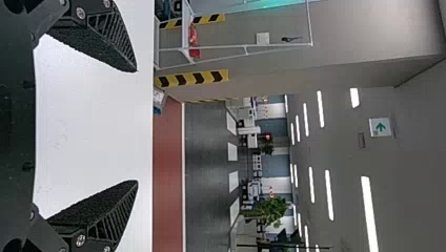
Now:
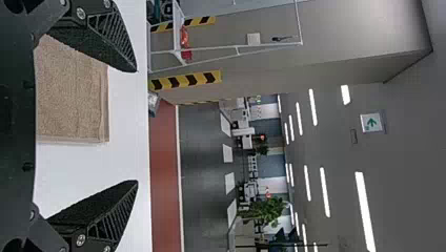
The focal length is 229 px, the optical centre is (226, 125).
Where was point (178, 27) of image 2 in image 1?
[187, 25]
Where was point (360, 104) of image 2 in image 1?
[369, 108]
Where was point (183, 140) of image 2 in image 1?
[188, 138]
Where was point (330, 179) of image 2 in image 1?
[335, 182]
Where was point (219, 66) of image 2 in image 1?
[227, 65]
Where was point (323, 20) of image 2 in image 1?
[335, 21]
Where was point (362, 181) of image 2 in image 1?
[368, 185]
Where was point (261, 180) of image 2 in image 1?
[265, 179]
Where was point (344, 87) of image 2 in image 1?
[353, 90]
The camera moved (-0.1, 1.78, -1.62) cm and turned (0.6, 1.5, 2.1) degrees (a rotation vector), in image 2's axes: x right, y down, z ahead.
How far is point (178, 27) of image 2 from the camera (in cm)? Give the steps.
Match in image 1: (187, 25)
Lens distortion: small
Without the rotation = (187, 25) rotated by (-0.6, -1.5, -2.1) degrees = (177, 29)
Parallax in y = 29 − 27 = 2 px, too small to triangulate
Depth ≈ 214.8 cm
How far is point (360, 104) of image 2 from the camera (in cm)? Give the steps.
Match in image 1: (369, 108)
Lens distortion: small
Without the rotation = (369, 108) rotated by (-0.6, -1.5, -2.1) degrees = (360, 106)
Parallax in y = 106 − 104 = 2 px, too small to triangulate
Depth ≈ 349.6 cm
